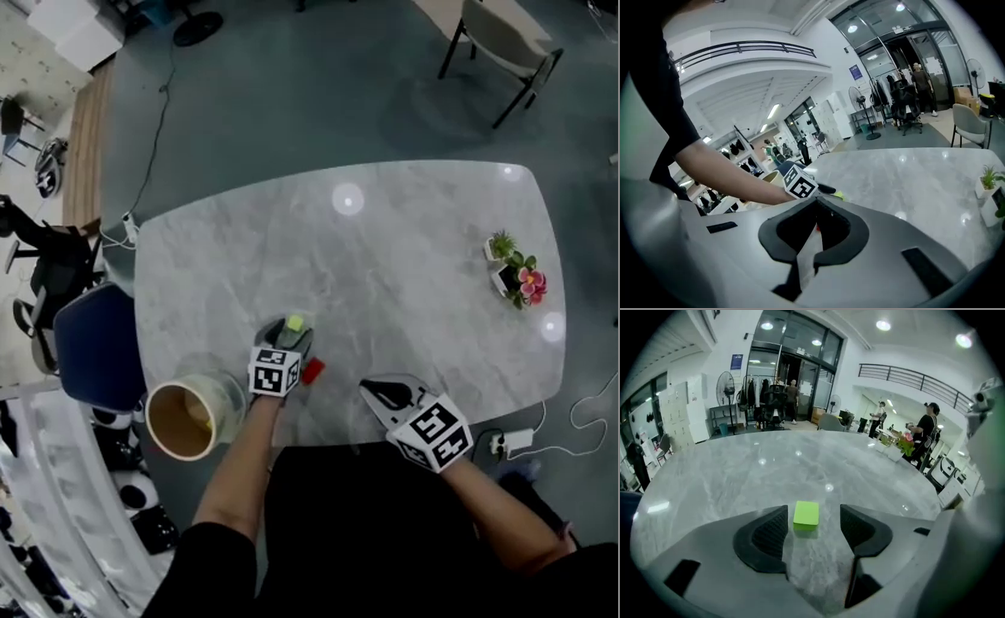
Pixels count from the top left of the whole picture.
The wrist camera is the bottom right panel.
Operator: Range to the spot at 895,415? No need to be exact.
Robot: Around 3.83 metres.
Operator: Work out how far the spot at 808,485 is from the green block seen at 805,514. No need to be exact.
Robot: Around 0.07 metres.
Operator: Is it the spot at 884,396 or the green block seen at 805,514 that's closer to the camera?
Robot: The green block seen at 805,514.
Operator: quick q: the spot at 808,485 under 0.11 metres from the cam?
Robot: No.
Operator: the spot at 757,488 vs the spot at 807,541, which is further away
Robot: The spot at 757,488.
